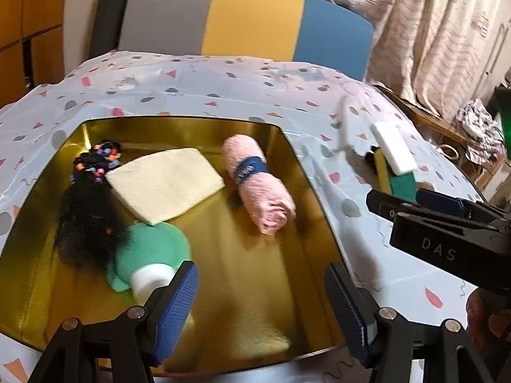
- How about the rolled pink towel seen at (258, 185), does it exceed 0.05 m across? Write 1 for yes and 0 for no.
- 0
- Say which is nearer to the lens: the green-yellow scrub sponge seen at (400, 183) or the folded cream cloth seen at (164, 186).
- The folded cream cloth is closer.
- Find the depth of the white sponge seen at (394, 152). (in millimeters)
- Estimated at 343 mm.
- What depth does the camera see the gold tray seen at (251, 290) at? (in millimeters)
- Its depth is about 203 mm.
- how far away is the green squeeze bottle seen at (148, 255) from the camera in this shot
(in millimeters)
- About 162 mm from the camera.
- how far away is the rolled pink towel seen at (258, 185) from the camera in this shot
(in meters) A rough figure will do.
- Depth: 0.23 m.
